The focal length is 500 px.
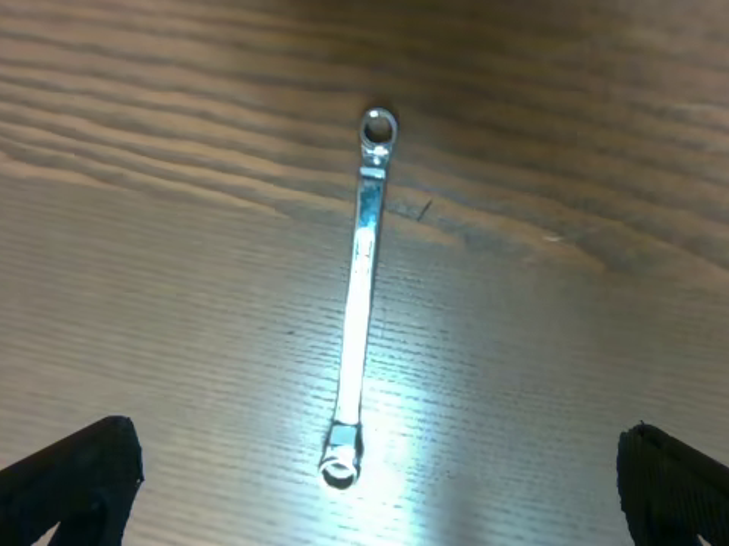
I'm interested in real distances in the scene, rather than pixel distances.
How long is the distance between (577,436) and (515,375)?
4.1 centimetres

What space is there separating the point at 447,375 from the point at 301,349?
66mm

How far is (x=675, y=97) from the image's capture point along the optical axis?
18.8 cm

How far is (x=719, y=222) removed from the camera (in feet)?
0.640

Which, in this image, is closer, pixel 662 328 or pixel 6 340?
pixel 662 328

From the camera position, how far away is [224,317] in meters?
0.224

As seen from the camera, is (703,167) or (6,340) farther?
(6,340)

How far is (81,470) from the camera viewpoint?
7.9 centimetres

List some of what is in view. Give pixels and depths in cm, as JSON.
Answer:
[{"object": "wrench", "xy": [360, 288], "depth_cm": 21.2}]

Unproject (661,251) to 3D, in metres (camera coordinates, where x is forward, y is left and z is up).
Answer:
(0.200, -0.123, 0.009)

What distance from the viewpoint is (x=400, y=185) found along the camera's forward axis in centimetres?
20.6

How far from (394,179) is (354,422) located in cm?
11.0

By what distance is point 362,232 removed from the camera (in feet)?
0.681

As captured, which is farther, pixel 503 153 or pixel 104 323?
pixel 104 323

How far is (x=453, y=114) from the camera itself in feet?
0.651

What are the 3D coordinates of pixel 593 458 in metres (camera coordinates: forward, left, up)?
(0.219, -0.104, -0.084)

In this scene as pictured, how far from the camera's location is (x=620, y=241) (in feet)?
0.658

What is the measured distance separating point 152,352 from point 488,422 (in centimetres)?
15.8
